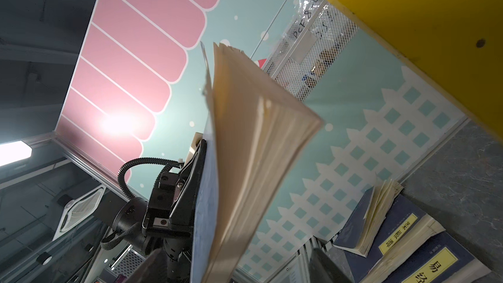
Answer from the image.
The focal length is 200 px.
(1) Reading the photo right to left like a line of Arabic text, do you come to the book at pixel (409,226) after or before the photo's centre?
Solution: before
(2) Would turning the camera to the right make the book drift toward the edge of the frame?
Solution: no
